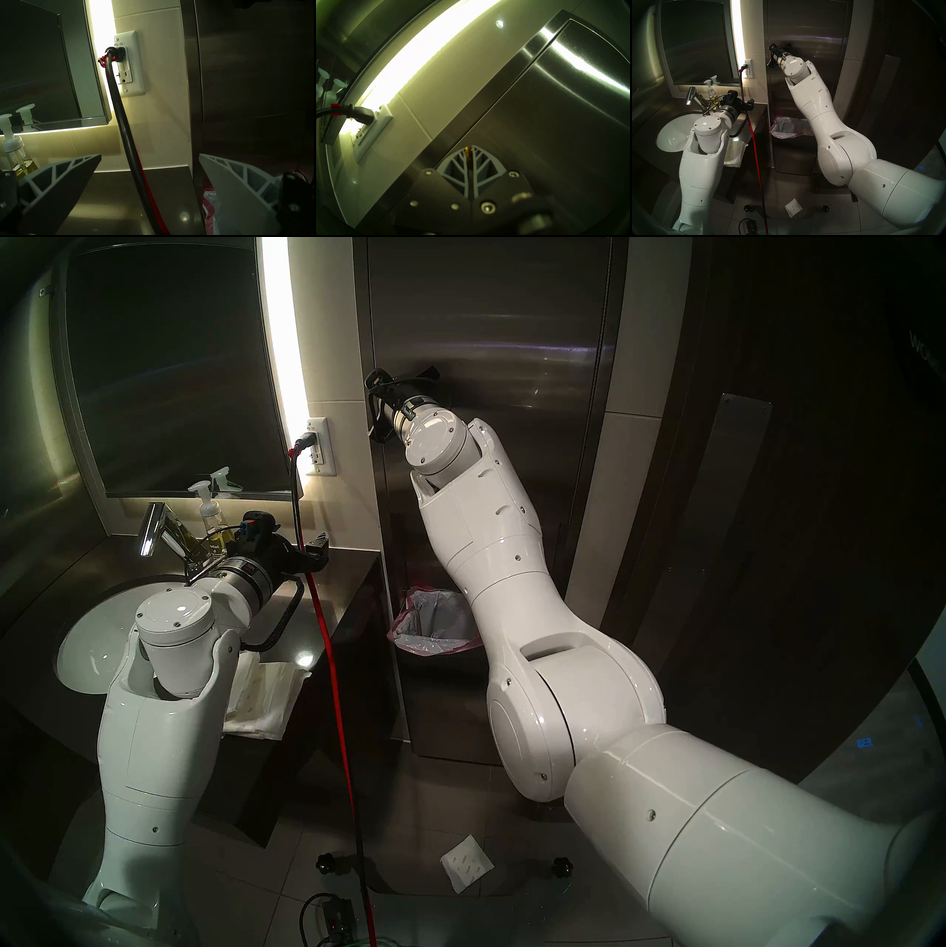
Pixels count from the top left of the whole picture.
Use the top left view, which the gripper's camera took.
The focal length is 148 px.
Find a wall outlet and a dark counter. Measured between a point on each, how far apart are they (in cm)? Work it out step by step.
Wall outlet: at (130, 65), depth ≈ 27.9 cm
Dark counter: at (115, 206), depth ≈ 26.7 cm
Offset in the image plane ≈ 27.1 cm
Depth offset = 27.9 - 26.7 = 1.2 cm
Distance = √(offset in the image plane² + depth offset²) = √(27.1² + 1.2²) = 27.1 cm
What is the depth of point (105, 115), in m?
0.257
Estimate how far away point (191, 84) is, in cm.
28.5
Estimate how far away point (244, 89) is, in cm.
28.3
